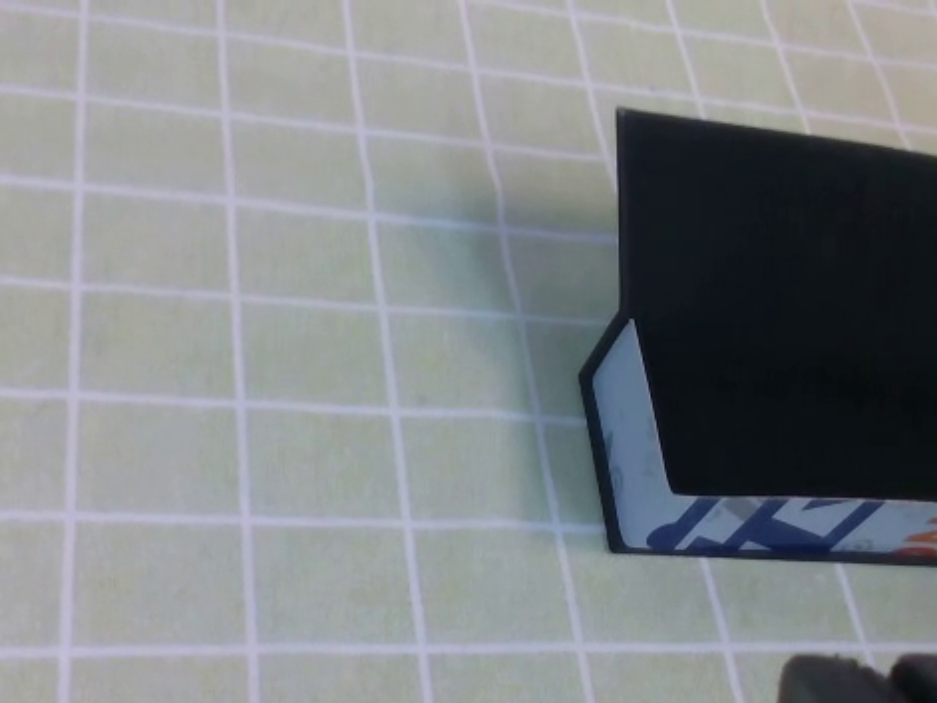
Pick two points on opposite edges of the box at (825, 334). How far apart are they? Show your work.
Physical size ≈ 13.6 cm
Endpoints: (817, 558), (833, 140)
Size in pixels = √((833 − 817)² + (558 − 140)²) = 418 px
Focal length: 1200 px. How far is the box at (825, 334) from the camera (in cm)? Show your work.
Distance = focal length × physical size ÷ size in pixels = 1200 × 13.6 ÷ 418 = 39.0 cm
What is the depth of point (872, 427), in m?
0.364
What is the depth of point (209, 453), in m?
0.355
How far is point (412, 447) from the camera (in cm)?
37.4
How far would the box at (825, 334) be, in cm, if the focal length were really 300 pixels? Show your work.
Distance = focal length × physical size ÷ size in pixels = 300 × 13.6 ÷ 418 = 9.8 cm
